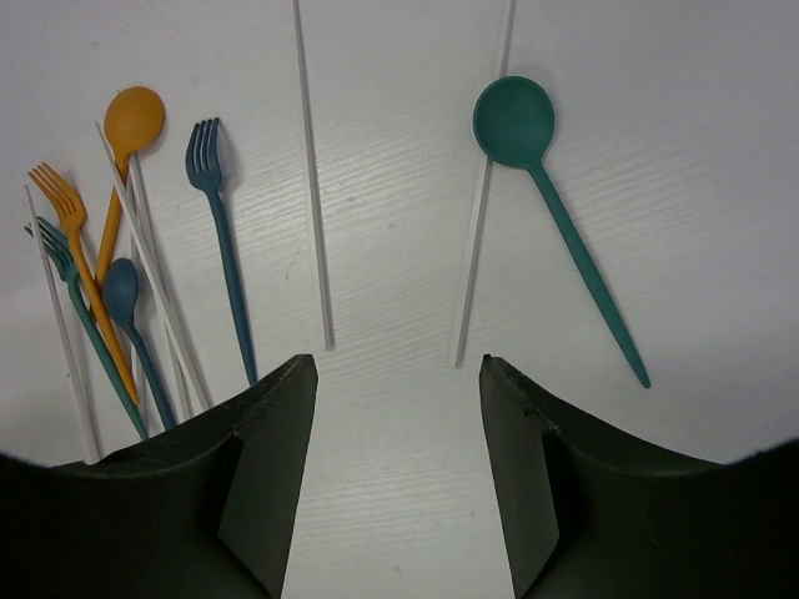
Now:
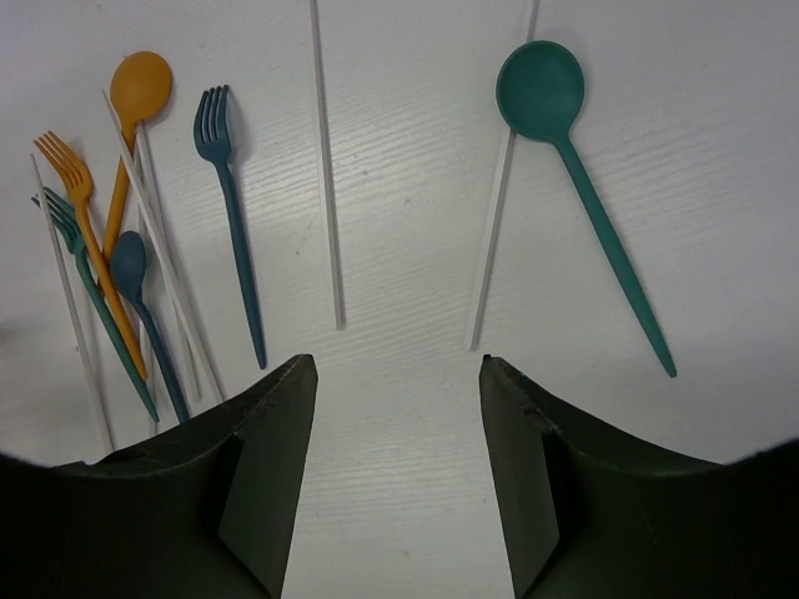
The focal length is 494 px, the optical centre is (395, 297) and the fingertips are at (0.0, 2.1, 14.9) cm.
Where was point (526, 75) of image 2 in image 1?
[500, 108]
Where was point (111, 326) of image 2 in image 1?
[103, 351]
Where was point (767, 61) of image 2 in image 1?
[718, 93]
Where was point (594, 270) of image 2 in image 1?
[570, 287]
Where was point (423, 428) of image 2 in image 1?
[412, 444]
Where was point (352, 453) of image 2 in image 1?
[343, 471]
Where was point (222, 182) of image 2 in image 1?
[214, 210]
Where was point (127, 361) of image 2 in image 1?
[119, 385]
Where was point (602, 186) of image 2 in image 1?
[574, 209]
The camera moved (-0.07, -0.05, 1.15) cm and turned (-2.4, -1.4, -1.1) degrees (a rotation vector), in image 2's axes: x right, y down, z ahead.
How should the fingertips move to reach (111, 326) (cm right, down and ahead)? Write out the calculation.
In image 1: (103, 351)
Lens distortion: small
With the camera's turn undone = (103, 351) rotated by (2.4, 1.4, 1.1) degrees = (119, 324)
Shift in x = 119 − 111 = 8 px, too small to triangulate
Depth ≈ 33.6 cm
Right of the camera ≈ -19.5 cm
Down from the camera ≈ 2.0 cm
Offset = (right, down, depth) − fingertips = (-19.5, 2.0, 33.6) − (0.0, 2.1, 14.9) = (-19.5, -0.1, 18.7) cm
Would the fingertips close on that exact spot? no
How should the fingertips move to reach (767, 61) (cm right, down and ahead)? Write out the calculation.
In image 1: (718, 93)
Lens distortion: small
With the camera's turn undone = (718, 93) rotated by (2.4, 1.4, 1.1) degrees = (746, 71)
Shift in x = 746 − 767 = -21 px
Pixels from centre = 746 − 395 = 351 px
Depth = (focal length × move right − pixels from centre × move ahead) ÷ shift = (494 × (-0.07) − 351 × 1.15) ÷ (-21) = (-34.58 − 403.65) ÷ (-21) = -438.23 ÷ (-21) = 20.9 cm
Right of the camera ≈ 16.0 cm
Down from the camera ≈ -10.1 cm
Offset = (right, down, depth) − fingertips = (16.0, -10.1, 20.9) − (0.0, 2.1, 14.9) = (16.0, -12.2, 6.0) cm
Would the fingertips close on that exact spot? no
